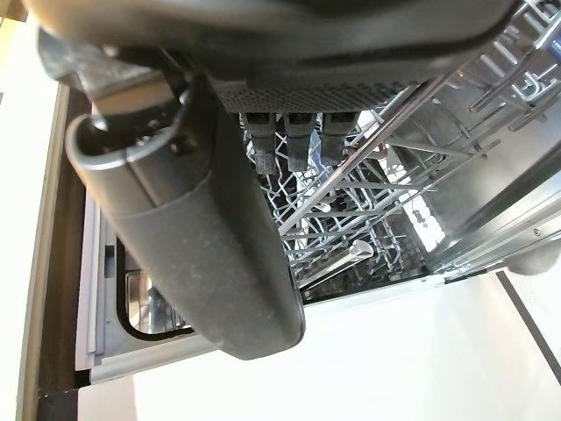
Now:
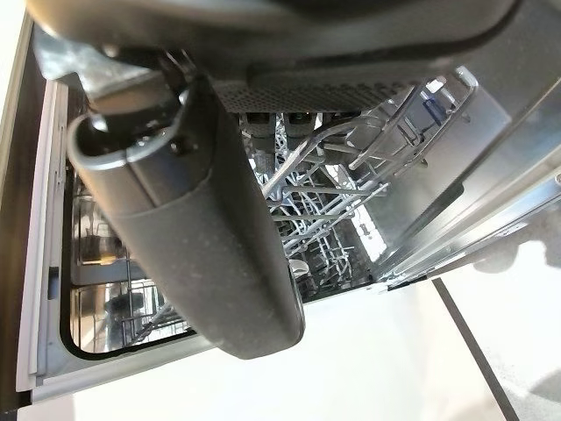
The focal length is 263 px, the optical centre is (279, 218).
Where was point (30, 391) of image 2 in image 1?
[88, 370]
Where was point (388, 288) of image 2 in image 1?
[445, 281]
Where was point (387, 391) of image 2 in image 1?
[453, 393]
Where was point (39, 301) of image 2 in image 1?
[96, 280]
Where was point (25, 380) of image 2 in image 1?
[84, 359]
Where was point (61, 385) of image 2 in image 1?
[118, 365]
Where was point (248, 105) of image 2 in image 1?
on the gripper
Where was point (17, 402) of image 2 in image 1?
[74, 381]
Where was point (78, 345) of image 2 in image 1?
[134, 325]
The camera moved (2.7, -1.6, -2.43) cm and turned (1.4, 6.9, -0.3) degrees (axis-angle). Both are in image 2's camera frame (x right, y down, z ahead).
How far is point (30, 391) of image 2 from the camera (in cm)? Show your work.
In image 1: (88, 370)
Lens distortion: small
Corrected for the turn = (88, 370) rotated by (-1.4, -6.9, 0.3) degrees = (30, 394)
Parallax in y = 394 − 391 = 3 px, too small to triangulate
Depth ≈ 23.1 cm
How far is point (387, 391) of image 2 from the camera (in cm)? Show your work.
In image 1: (453, 393)
Lens distortion: small
Corrected for the turn = (453, 393) rotated by (-1.4, -6.9, 0.3) degrees = (412, 391)
Parallax in x = 412 − 387 = 25 px
Pixels from centre = 412 − 279 = 133 px
Depth = (focal length × move right − pixels from centre × move ahead) / parallax = (263 × 2.7 − 133 × (-2.43)) / 25 = (710.1 − (-323.19)) / 25 = 1033.29 / 25 = 41.3 cm
